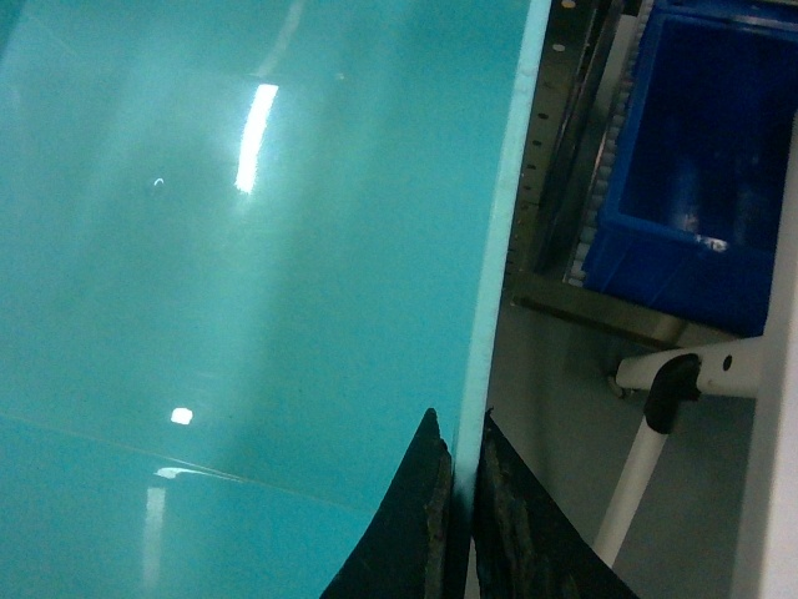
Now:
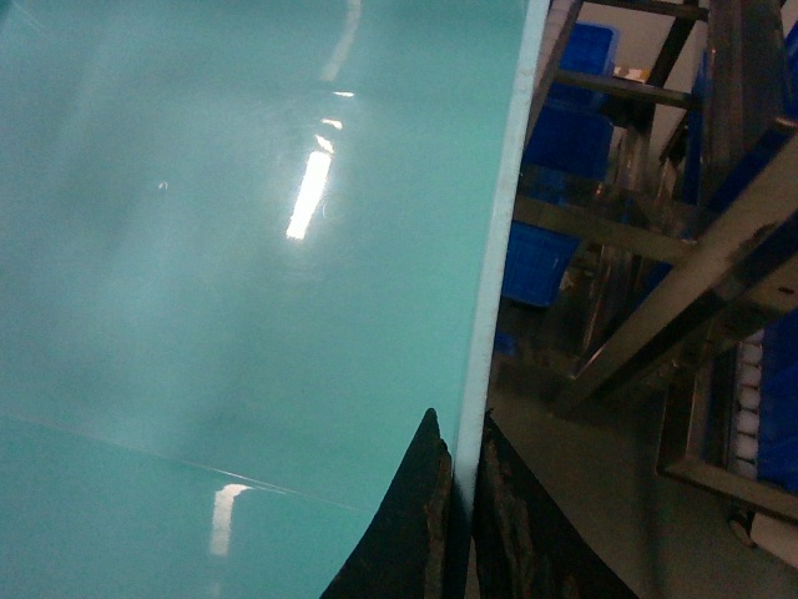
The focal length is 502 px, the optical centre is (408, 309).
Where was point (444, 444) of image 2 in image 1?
on the gripper
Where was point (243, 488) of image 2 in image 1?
out of view
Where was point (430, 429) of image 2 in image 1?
on the gripper
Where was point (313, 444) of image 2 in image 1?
[9, 329]
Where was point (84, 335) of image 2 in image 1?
out of view
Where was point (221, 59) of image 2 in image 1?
out of view
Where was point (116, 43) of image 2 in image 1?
out of view
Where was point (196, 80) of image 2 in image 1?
out of view
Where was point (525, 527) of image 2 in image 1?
on the gripper
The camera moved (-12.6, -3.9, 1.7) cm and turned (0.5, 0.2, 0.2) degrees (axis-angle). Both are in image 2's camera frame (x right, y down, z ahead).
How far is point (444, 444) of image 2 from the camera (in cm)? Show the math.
In image 1: it moves with the camera, so can't triangulate
Depth ≈ 8.4 cm
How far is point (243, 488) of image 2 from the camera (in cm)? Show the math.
In image 1: out of view, so can't triangulate
Depth ≈ 18.1 cm
